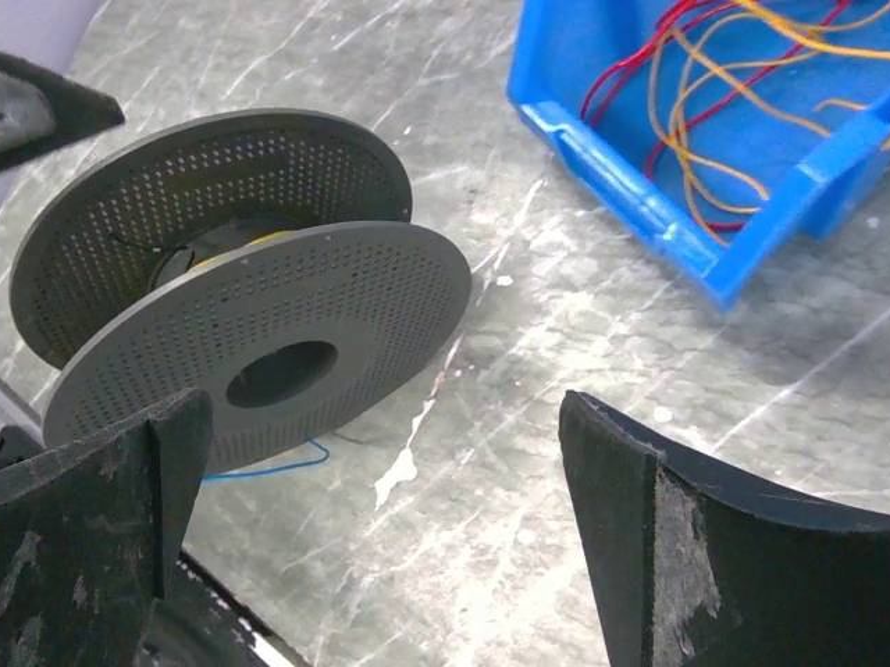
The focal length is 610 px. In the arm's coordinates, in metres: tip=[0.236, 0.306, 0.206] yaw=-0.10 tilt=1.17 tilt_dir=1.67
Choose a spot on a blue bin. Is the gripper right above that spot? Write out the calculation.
Blue bin: pixel (766, 236)
Spot straight below the gripper: (554, 449)
Gap right in the picture ~ 0.101 m
Gap up in the picture ~ 0.068 m
Picture right, in the arm's axes = (cos(yaw), sin(yaw)) = (cos(-0.10), sin(-0.10)) = (0.995, -0.100)
Picture up, in the arm's axes = (-sin(yaw), cos(yaw)) = (0.100, 0.995)
Move = gap right * picture right + gap up * picture up = 0.101 * (0.995, -0.100) + 0.068 * (0.100, 0.995) = (0.107, 0.058) m
Target = tip + move = (0.236, 0.306) + (0.107, 0.058) = (0.343, 0.364) m
Distance to move = sqrt(0.107**2 + 0.058**2) = 0.122 m
Lined up (within 0.02 m)? 0.122 >= 0.02, so no
